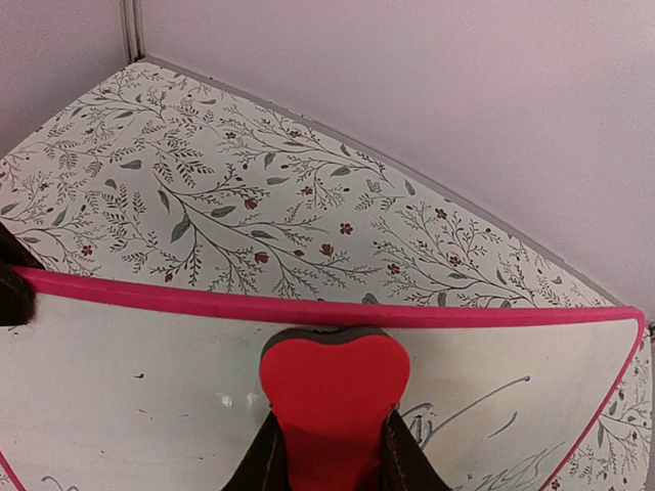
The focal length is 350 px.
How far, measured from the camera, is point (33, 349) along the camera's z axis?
0.278ft

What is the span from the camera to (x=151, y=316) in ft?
0.292

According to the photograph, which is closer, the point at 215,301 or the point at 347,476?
the point at 347,476

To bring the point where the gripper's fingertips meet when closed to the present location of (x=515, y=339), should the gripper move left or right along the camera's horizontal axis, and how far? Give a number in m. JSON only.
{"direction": "right", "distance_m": 0.068}

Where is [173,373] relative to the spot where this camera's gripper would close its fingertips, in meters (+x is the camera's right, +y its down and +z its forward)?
(-0.050, -0.012, 0.003)

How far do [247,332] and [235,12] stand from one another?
0.529 meters

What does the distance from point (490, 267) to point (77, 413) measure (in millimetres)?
462

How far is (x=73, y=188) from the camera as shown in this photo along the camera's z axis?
0.361m

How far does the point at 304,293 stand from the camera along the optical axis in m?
0.360

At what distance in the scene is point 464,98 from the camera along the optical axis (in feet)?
1.320

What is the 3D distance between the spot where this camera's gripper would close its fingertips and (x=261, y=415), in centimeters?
2.9

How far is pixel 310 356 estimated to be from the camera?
0.266 ft

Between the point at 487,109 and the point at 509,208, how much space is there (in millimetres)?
162

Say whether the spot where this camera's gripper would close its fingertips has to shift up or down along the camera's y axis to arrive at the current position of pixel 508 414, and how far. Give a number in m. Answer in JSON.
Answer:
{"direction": "down", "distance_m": 0.027}

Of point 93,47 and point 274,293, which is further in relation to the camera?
point 93,47

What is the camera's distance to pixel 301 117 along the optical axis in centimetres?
53.4

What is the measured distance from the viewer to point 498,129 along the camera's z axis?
0.408 m

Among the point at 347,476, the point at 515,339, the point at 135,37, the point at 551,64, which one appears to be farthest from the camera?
the point at 135,37

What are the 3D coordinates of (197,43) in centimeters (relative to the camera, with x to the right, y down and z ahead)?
(-23.2, -35.1, 51.2)

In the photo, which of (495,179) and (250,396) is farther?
(495,179)

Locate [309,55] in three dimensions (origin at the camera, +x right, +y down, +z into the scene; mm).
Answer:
(-29, -272, 454)

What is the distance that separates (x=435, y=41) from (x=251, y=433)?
0.435 metres

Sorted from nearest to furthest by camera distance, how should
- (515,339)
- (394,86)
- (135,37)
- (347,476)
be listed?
(347,476), (515,339), (394,86), (135,37)

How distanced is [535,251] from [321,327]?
509mm

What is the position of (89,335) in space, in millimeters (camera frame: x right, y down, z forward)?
(-74, 28, 87)

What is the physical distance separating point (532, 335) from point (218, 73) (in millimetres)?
604

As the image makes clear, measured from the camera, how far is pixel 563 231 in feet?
1.518
